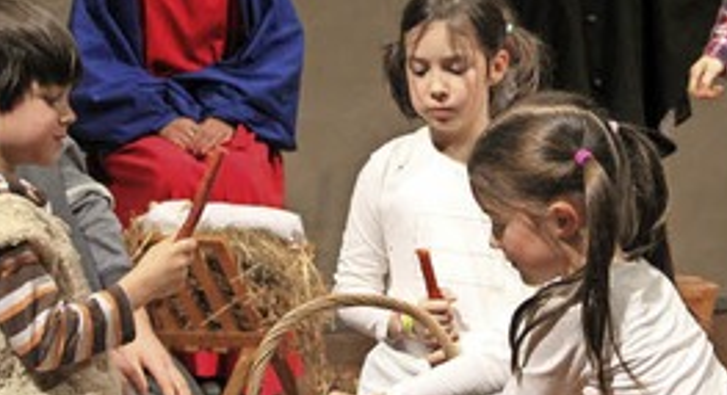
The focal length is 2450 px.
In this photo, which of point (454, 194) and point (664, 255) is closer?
point (454, 194)

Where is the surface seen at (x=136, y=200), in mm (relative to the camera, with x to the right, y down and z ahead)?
(-555, 6, 6071)

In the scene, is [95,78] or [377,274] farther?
[95,78]

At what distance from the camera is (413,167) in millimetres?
4351

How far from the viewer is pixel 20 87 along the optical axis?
3.33 metres

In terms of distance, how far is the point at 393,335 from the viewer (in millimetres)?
4184

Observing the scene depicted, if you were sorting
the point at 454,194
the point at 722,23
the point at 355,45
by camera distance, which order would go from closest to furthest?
the point at 454,194
the point at 722,23
the point at 355,45

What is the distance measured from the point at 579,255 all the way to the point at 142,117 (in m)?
2.99

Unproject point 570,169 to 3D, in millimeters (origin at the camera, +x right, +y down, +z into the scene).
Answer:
(269, -36, 3173)

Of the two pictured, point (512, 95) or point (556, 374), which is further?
point (512, 95)

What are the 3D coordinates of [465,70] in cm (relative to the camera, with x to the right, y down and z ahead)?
(18, -22, 427)

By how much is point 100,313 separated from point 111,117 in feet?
9.48

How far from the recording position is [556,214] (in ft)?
10.5

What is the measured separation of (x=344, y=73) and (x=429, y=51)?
5.03 metres

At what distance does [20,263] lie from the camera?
324cm

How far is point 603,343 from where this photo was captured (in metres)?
3.15

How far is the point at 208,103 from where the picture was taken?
246 inches

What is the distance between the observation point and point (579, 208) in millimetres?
3204

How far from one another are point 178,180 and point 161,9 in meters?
0.53

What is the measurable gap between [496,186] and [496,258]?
1.11 metres

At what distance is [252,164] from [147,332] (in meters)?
2.20

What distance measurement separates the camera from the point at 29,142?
3.35 meters

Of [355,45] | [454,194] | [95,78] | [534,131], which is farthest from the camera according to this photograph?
[355,45]
